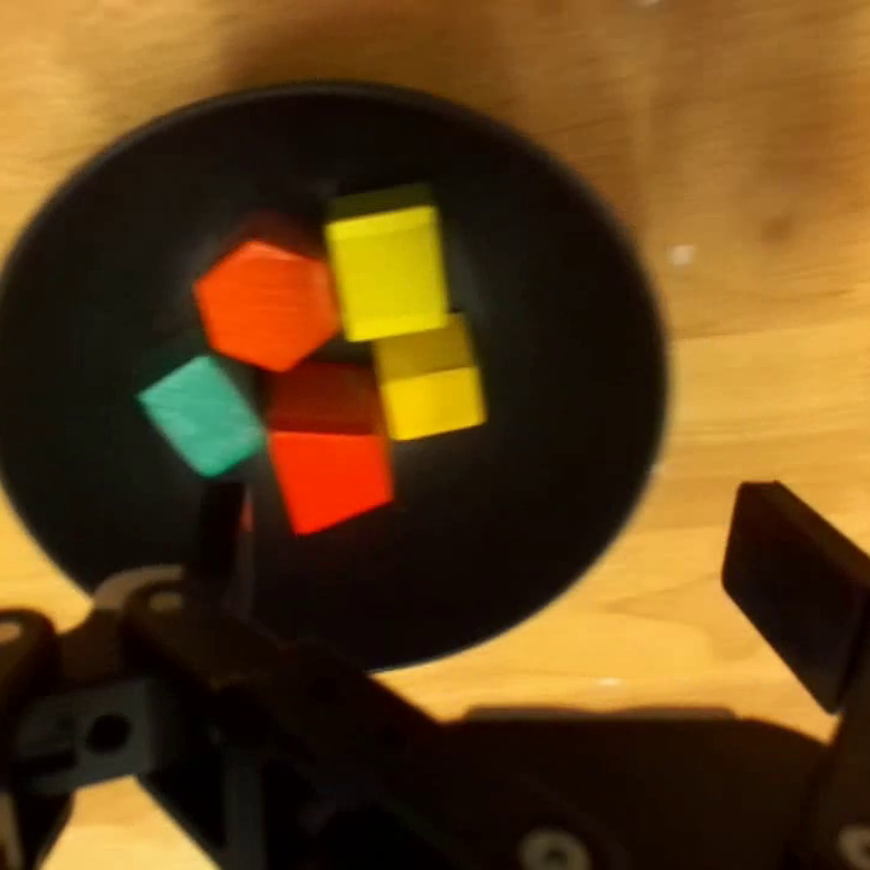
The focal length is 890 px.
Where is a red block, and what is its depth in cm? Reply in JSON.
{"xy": [332, 476], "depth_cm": 25.5}
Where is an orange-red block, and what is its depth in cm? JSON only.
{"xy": [266, 306], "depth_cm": 24.3}
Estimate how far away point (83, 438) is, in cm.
26.8
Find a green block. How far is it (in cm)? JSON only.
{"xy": [203, 415], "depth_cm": 25.6}
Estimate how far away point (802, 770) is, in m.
0.085
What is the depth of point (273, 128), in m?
0.228
